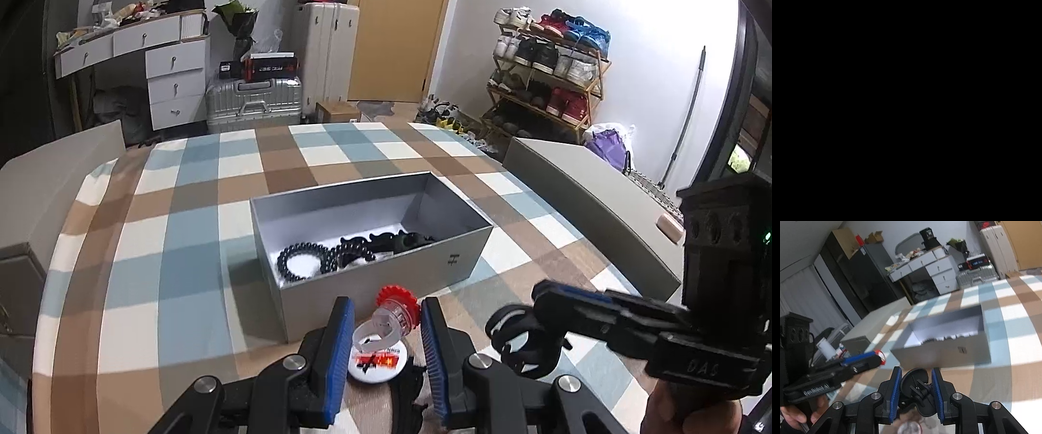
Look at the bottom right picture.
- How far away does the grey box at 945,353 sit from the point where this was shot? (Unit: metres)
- 0.203 metres
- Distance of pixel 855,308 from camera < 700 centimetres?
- yes
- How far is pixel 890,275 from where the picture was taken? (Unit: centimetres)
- 195.5 centimetres
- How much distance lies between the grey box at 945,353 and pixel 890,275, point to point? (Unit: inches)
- 78.6 inches
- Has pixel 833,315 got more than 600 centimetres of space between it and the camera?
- no
